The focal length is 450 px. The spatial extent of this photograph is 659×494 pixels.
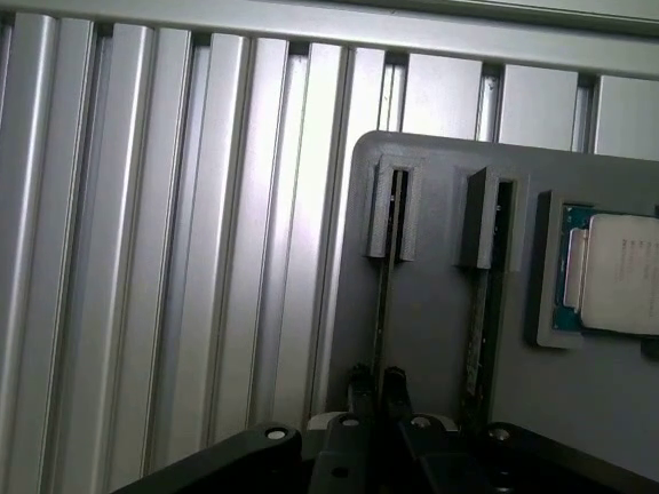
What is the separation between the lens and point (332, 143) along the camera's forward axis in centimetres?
18.2

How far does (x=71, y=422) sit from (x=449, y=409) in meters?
0.149

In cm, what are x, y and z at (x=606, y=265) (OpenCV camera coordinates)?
(9.9, 0.7, 15.7)

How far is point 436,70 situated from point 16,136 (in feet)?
0.565

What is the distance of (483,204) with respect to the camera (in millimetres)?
150

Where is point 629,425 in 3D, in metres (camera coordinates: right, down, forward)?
(0.116, 0.069, 0.169)

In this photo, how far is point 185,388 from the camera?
179 millimetres

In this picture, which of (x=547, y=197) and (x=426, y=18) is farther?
(x=426, y=18)

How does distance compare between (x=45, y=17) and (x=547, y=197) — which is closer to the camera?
(x=547, y=197)

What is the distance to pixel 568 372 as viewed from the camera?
0.170 metres

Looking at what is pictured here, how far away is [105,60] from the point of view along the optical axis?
18.7 cm

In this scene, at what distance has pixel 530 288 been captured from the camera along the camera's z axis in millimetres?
171

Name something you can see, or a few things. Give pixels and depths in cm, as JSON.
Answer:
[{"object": "processor chip", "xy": [632, 276], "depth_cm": 15.7}, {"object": "ram", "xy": [381, 304], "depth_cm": 16.7}, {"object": "grey holder", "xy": [430, 350], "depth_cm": 17.1}]

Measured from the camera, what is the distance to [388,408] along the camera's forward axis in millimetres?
123

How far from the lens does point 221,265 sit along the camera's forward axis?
7.14 inches

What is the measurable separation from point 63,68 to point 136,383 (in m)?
0.131

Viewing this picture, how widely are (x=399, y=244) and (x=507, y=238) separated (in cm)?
3.6
